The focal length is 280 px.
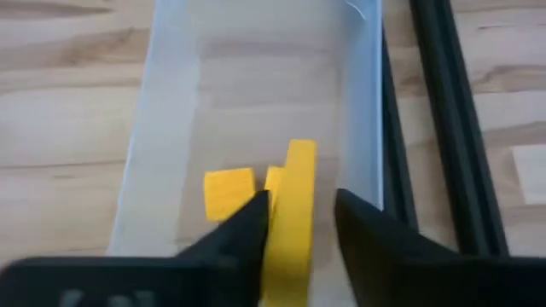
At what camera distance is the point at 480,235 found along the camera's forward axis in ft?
0.56

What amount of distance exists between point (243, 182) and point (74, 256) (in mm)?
135

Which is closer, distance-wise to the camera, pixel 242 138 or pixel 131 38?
pixel 242 138

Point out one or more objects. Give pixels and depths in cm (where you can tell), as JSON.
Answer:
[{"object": "clear tray", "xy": [166, 145]}, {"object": "black frame rail", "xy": [444, 128], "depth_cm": 19.4}, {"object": "yellow bar", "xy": [290, 222], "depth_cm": 10.4}]

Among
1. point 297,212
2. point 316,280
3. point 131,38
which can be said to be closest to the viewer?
point 297,212

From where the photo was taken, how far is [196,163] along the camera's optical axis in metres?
0.20

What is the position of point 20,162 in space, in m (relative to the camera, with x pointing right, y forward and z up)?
(-0.192, 0.205, -0.005)

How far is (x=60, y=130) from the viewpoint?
8.32 inches

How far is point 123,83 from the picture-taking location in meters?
0.22

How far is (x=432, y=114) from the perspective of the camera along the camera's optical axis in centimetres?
20.1

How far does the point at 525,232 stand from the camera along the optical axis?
190 mm

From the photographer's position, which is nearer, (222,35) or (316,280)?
(316,280)

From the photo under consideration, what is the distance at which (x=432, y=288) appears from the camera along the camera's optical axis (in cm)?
5.0

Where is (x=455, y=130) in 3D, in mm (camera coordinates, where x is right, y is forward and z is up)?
(122, 189, 17)

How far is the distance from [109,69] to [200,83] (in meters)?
0.08

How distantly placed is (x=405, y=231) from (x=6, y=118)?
28.6 centimetres

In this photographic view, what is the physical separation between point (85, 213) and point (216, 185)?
4.34 inches

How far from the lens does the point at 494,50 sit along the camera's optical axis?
0.23 meters
